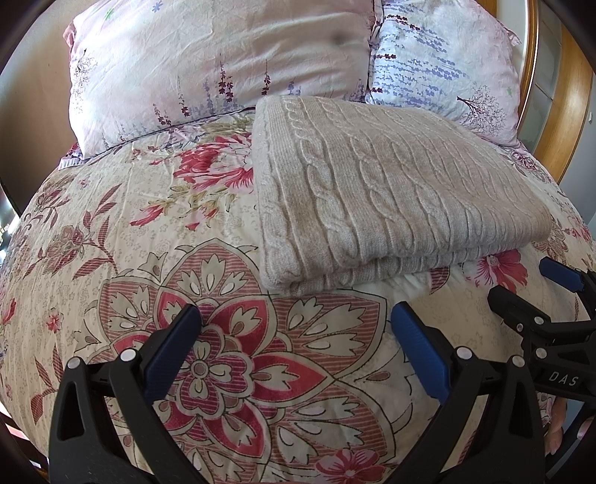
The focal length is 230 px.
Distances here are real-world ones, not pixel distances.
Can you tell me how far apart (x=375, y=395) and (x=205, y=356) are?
8.3 centimetres

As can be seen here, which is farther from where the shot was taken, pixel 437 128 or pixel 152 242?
pixel 437 128

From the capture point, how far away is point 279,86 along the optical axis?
0.266 meters

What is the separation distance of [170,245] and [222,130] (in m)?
0.180

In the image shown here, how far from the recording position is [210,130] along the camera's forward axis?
252mm

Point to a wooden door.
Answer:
[570, 112]

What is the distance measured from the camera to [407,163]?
0.120 metres

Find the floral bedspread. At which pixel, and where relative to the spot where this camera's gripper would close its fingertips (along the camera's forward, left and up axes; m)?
(149,261), offset (0.003, 0.101, 0.022)

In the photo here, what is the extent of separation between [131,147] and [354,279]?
34.2 cm

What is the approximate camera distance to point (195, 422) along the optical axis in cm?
7.5

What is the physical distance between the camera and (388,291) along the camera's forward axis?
0.392 feet

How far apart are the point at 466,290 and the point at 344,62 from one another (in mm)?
332

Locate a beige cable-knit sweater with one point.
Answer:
[376,186]

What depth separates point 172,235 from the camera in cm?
14.7

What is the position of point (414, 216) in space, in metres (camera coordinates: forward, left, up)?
(0.103, -0.059, 0.014)

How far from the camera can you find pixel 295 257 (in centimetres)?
9.7

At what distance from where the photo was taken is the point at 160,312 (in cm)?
11.2

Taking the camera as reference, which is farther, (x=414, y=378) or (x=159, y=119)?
(x=159, y=119)

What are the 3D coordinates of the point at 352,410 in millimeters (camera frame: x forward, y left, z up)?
(79, -25, -74)

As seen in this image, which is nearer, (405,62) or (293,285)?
(293,285)
